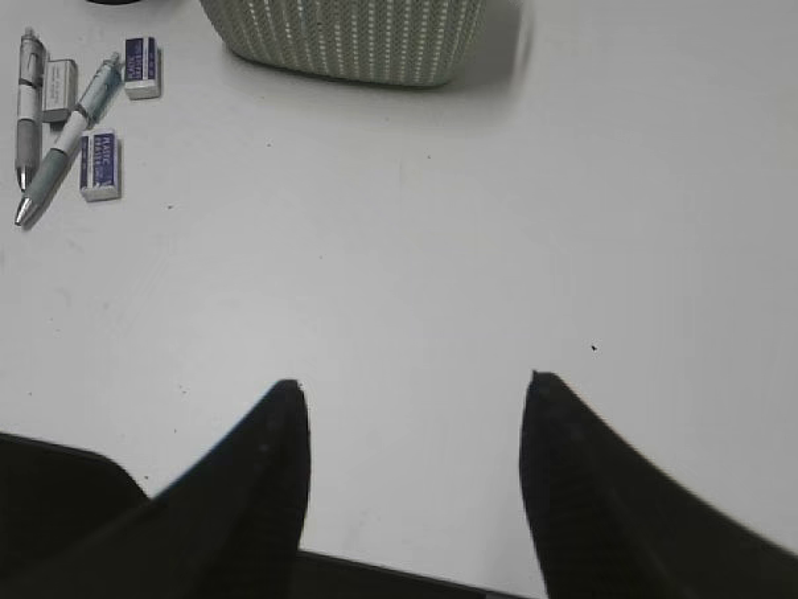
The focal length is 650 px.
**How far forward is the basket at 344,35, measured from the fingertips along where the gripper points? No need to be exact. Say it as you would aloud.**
thirteen inches

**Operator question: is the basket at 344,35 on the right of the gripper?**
no

